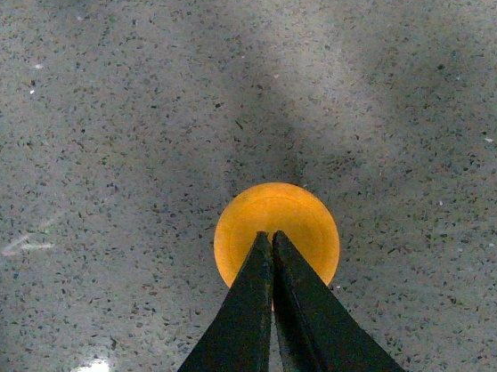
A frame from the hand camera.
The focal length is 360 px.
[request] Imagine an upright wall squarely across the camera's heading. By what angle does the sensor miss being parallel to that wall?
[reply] 80°
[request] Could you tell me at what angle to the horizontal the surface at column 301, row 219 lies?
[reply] 1°
